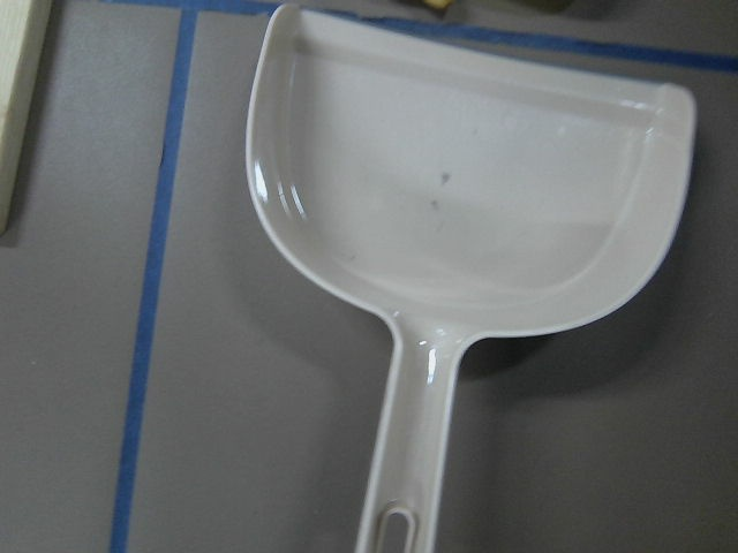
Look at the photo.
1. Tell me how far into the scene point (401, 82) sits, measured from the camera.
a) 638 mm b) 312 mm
b
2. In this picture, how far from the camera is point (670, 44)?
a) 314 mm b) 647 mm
a
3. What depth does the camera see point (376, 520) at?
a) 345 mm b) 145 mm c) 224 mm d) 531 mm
c
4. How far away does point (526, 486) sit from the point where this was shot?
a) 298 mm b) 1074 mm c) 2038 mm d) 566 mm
a
